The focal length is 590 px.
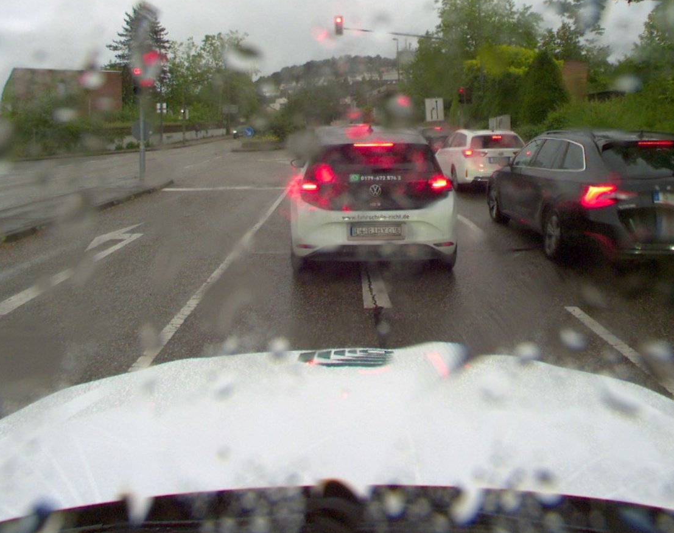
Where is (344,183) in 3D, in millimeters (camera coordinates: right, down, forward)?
(67, -818, 5848)

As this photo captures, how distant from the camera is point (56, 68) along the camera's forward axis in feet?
237

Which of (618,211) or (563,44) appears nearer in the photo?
(618,211)

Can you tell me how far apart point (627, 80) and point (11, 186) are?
73.0 feet

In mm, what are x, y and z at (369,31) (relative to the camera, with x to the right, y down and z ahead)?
(1601, -11429, 27757)

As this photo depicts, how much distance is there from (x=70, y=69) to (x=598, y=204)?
265ft

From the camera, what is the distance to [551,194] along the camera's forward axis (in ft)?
20.0

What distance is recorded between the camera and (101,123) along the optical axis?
44236mm

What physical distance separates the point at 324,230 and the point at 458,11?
164 feet

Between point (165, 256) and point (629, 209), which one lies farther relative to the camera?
point (165, 256)

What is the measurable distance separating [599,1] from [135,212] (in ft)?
41.6

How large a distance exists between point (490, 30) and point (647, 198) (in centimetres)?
4993

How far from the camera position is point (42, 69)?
235ft

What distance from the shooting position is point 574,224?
5.81 metres

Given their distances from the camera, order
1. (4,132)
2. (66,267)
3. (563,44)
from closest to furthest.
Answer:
(66,267) < (4,132) < (563,44)

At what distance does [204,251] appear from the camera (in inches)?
296

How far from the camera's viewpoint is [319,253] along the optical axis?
5.87m

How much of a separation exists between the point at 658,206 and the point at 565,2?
11.2 metres

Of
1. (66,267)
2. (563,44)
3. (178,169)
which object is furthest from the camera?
(563,44)

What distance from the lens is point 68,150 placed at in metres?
40.7

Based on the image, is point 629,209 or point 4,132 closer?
point 629,209

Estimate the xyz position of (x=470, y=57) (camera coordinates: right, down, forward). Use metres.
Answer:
(12.03, -18.25, 50.18)

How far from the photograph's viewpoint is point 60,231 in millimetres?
9074
